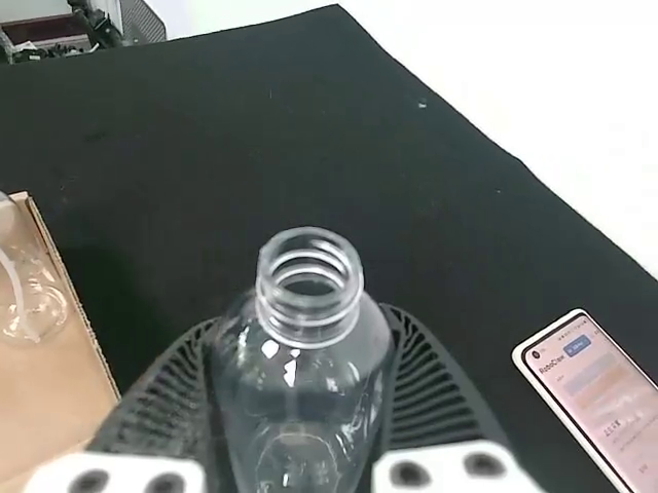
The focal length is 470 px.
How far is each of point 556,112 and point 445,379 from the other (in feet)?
1.245

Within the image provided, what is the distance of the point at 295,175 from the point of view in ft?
1.131

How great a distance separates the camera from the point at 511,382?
0.279 metres

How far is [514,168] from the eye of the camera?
14.94 inches

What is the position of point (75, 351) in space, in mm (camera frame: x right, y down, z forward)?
(-132, 59, 250)

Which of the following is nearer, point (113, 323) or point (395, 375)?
point (395, 375)

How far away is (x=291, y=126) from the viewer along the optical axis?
0.371 m

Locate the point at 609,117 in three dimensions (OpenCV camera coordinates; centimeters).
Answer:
(22.5, -9.8, 36.9)

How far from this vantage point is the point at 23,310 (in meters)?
0.259

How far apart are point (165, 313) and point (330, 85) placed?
241mm

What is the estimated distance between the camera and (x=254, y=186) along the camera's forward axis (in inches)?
13.13

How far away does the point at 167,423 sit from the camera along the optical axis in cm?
9.1

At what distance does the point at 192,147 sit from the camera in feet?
1.139

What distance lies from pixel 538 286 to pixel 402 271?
0.311 feet

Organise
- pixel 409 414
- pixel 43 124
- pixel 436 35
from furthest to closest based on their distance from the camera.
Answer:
1. pixel 436 35
2. pixel 43 124
3. pixel 409 414

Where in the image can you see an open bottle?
(309, 274)

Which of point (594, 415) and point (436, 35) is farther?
point (436, 35)

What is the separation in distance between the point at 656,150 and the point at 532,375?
0.654ft
